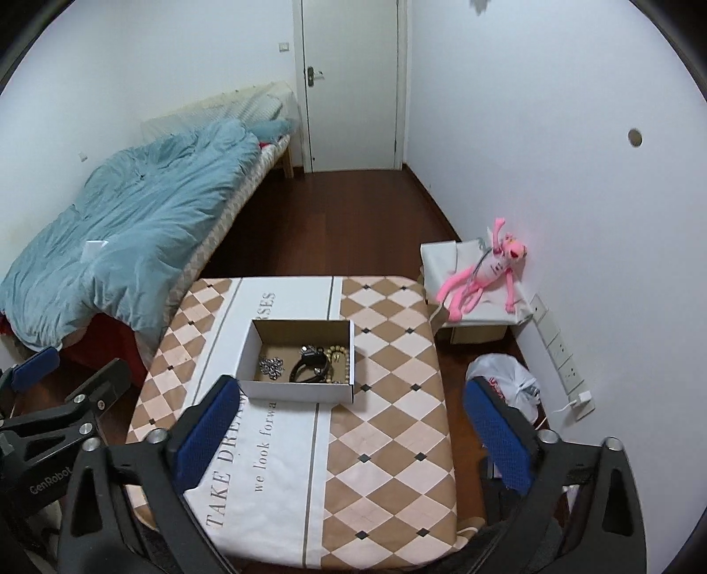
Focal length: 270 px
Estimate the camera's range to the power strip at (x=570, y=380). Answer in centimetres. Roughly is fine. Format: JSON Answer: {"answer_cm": 59}
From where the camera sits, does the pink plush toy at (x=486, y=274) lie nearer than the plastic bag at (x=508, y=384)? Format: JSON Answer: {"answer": false}
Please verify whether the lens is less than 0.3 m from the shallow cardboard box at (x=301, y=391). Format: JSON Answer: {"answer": false}
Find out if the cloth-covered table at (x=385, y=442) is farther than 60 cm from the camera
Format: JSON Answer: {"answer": false}
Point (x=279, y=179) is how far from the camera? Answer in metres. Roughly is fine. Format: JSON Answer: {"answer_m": 2.30}
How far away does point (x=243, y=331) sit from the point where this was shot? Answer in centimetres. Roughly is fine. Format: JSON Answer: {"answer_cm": 52}
